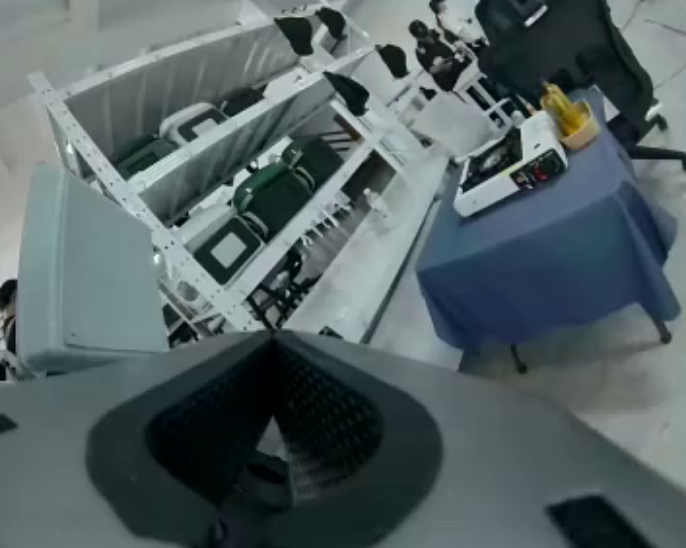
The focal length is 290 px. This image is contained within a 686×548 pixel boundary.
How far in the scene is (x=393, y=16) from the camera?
12.457 ft

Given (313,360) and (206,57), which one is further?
(206,57)

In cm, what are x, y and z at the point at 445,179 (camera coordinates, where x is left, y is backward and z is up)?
(-59.8, -160.6, 50.5)

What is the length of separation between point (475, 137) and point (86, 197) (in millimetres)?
1990

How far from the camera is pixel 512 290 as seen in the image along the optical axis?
2.644 ft

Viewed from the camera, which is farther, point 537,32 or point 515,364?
point 515,364

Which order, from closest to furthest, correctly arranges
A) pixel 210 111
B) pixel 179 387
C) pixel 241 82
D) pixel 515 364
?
pixel 179 387, pixel 210 111, pixel 515 364, pixel 241 82

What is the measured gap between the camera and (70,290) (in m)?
0.164

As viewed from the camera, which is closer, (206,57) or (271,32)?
(206,57)

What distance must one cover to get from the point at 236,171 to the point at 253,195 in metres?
0.619

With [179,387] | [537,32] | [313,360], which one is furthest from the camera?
[537,32]

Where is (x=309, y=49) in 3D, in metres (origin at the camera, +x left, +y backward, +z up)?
(0.129, -1.227, 1.150)

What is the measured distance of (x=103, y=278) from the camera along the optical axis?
203 millimetres

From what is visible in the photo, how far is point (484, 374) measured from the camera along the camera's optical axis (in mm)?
1254

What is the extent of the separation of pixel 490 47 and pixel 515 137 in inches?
12.59

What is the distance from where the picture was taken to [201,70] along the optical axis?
1.070 meters

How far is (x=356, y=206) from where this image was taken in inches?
172.55

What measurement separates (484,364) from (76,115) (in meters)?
1.879

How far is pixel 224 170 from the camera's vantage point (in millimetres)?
1352

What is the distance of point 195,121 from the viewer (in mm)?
953

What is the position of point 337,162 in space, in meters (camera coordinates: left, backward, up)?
(0.016, -1.346, 0.530)

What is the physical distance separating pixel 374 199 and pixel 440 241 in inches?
17.98

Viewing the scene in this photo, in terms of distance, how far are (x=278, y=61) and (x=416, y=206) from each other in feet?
4.685
